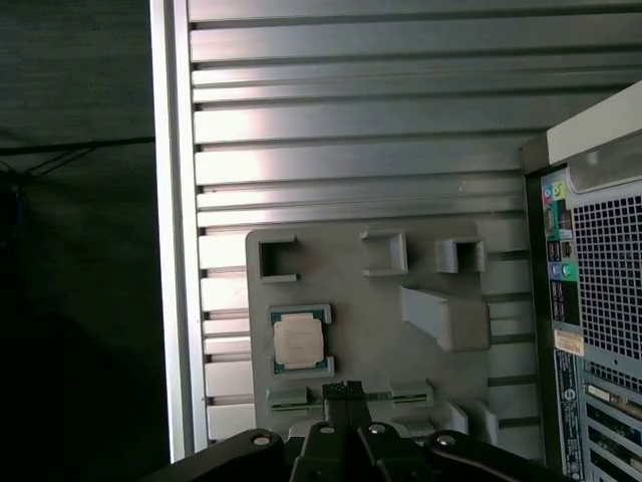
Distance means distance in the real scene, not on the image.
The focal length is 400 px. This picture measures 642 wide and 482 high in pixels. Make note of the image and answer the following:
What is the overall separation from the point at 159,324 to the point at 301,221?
99.6 centimetres

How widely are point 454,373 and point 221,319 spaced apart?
0.738 ft

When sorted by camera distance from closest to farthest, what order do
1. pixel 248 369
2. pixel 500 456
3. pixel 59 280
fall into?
pixel 500 456
pixel 248 369
pixel 59 280

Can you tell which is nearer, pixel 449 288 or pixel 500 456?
pixel 500 456

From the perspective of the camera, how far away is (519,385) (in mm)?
377

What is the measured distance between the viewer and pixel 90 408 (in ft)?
3.962

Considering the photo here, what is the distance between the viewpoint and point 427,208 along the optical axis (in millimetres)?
381

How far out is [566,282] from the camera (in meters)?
0.340

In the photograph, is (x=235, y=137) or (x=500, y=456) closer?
(x=500, y=456)

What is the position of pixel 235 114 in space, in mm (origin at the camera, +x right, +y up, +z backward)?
(-80, 125, -381)

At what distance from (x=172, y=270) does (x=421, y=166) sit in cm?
25.8

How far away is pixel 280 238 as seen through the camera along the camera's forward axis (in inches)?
13.27

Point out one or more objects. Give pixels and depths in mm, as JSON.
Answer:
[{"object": "cpu", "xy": [298, 340], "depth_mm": 353}]

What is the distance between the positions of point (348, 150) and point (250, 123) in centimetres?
9.8

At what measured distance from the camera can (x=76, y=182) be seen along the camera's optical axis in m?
1.226

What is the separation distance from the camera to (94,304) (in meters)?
1.209

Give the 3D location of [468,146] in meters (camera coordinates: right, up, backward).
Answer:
(0.145, 0.096, -0.384)

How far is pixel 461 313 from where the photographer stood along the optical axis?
0.763ft
